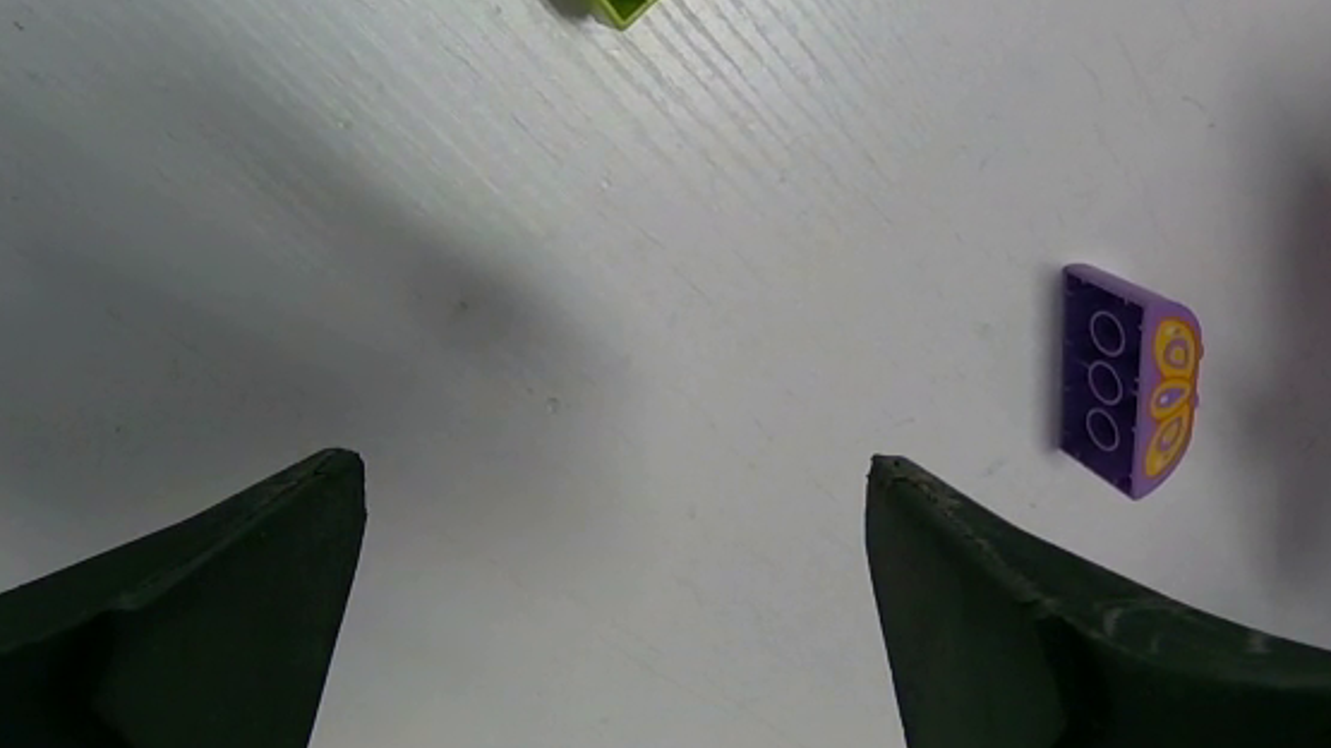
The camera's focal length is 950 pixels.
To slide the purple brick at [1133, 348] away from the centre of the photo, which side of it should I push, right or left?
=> left
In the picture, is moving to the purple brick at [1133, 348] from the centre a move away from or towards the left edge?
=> away from
